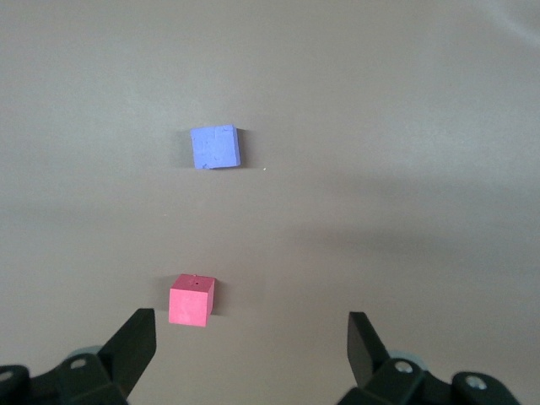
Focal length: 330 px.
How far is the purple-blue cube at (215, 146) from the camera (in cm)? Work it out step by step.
Real size ≈ 6.6 cm
Endpoints: (193, 149), (238, 145)
Apparent size = sqrt((238 - 193)^2 + (149 - 145)^2) = 45 px
Distance = focal length * real size / apparent size = 330 * 6.6 / 45 = 48.4 cm
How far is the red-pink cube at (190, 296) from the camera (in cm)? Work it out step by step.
Real size ≈ 7.9 cm
Endpoints: (188, 324), (193, 275)
Apparent size = sqrt((193 - 188)^2 + (324 - 275)^2) = 49 px
Distance = focal length * real size / apparent size = 330 * 7.9 / 49 = 53.2 cm
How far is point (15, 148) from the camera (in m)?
0.532
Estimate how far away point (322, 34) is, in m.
0.500
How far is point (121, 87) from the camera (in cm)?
51.5
